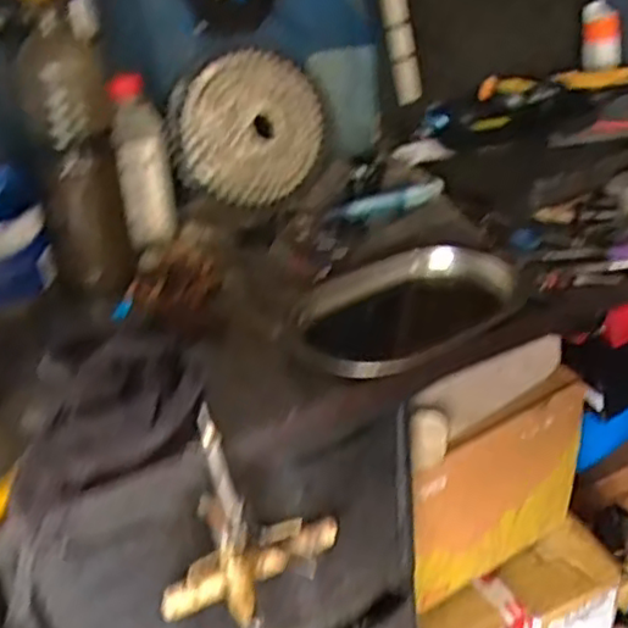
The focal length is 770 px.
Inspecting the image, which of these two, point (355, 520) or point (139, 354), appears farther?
point (355, 520)

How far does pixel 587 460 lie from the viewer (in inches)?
42.29

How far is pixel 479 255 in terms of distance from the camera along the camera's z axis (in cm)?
73.4

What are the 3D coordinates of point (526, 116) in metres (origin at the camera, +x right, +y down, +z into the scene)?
(0.250, -0.233, 0.898)

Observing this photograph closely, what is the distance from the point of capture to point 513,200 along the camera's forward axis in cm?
89.2

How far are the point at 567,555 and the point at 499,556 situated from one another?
0.084 meters

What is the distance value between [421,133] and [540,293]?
1.194 feet

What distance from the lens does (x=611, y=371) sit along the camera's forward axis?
1.015 meters

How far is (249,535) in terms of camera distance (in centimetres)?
54.9

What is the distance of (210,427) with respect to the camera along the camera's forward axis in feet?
1.632

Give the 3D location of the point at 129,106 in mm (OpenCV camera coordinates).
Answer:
(-183, -206, 765)

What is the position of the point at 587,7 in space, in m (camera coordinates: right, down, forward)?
(0.382, -0.429, 1.060)

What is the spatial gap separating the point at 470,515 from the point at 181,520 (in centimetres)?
40.2

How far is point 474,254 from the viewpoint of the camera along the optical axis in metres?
0.736

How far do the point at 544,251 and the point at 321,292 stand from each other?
23.3 centimetres

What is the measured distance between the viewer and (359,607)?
711 millimetres

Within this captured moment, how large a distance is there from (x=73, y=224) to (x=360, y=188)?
0.320 m

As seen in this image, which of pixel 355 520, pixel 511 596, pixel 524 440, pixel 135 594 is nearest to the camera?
pixel 135 594

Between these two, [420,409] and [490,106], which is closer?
[420,409]

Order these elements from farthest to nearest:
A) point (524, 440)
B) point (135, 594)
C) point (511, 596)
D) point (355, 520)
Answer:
point (511, 596), point (524, 440), point (355, 520), point (135, 594)

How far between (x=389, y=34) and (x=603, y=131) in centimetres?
25.6

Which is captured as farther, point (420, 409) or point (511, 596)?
point (511, 596)

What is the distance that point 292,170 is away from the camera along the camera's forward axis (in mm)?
883
